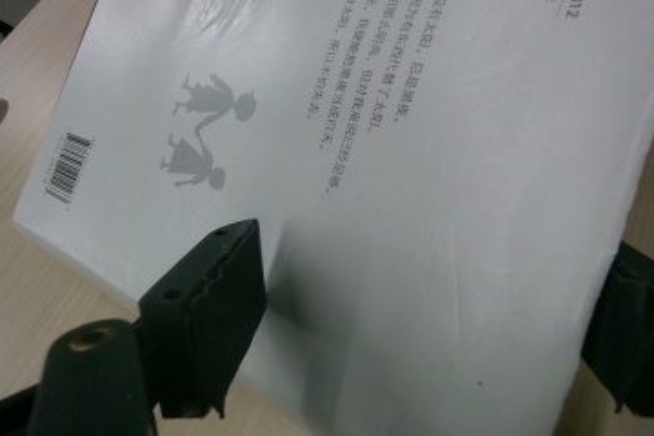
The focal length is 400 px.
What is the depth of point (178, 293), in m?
0.064
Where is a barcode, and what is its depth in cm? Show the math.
Location: (73, 148)
Edge pixels: (56, 197), (77, 137)
Apparent span = sqrt((77 - 56)^2 + (197 - 137)^2) = 64 px
Actual span: about 2.5 cm
Distance = focal length * actual span / apparent span = 400 * 2.5 / 64 = 15.6 cm
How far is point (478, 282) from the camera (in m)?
0.077
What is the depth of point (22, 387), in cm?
17.0
